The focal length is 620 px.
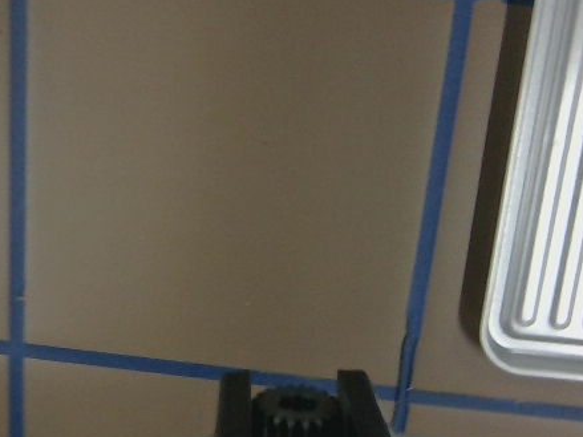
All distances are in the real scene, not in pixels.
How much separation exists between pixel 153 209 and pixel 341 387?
0.24 metres

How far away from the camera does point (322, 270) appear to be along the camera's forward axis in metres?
0.37

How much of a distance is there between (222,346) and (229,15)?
19.7 centimetres

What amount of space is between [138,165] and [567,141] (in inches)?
9.45

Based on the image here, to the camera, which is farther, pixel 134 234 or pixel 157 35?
pixel 134 234

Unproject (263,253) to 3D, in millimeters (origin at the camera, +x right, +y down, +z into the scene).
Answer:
(-17, 20, 367)

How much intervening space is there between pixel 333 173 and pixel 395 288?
0.08 m

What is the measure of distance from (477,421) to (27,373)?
0.28 metres

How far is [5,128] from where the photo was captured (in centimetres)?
34.6

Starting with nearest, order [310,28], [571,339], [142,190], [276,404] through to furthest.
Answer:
1. [276,404]
2. [310,28]
3. [142,190]
4. [571,339]

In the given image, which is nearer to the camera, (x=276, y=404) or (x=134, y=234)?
(x=276, y=404)

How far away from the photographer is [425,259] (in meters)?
0.37

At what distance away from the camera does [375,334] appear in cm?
38.1

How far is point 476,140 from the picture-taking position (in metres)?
0.35

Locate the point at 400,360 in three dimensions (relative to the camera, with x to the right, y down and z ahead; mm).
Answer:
(66, 86, 386)

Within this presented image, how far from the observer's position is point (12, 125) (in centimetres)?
34.5

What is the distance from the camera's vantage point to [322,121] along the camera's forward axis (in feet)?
1.14

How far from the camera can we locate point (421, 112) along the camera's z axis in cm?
34.5

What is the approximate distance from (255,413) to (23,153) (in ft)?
0.89

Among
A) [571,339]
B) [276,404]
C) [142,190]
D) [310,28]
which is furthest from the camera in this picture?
[571,339]

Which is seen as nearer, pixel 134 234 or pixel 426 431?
pixel 134 234

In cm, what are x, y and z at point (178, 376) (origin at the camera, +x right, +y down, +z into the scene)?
(-7.1, 9.9, 39.0)

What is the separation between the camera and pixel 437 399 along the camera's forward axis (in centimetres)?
39.3
